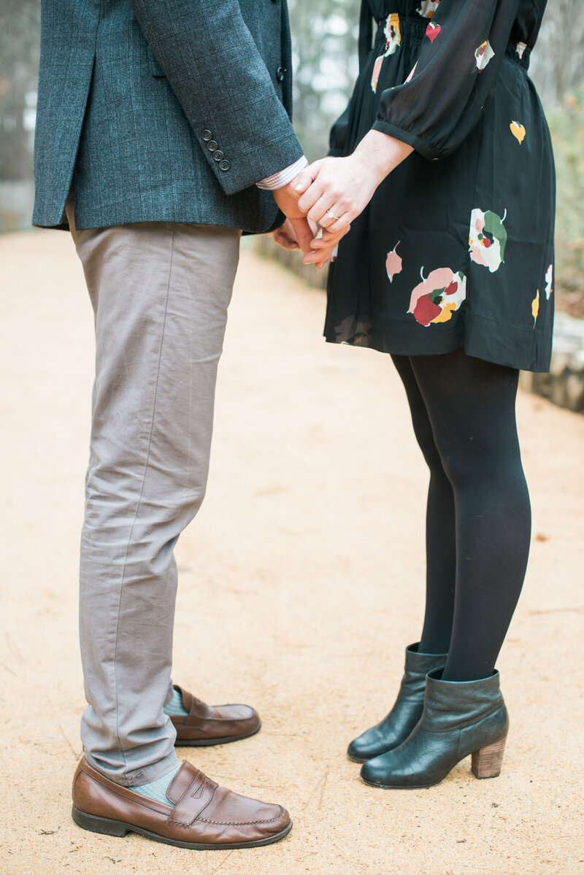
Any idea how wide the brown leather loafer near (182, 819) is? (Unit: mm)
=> Around 111 mm, I'd say.
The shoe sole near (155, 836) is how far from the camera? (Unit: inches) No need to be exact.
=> Around 63 in.
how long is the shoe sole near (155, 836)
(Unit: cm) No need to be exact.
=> That's around 28 cm.
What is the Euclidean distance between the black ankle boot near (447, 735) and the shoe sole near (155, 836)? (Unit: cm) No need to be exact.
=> 42 cm or so.
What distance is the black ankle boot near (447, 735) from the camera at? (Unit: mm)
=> The camera is 1697 mm from the black ankle boot near (447, 735).
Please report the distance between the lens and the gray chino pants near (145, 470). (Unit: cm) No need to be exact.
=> It's about 158 cm away.
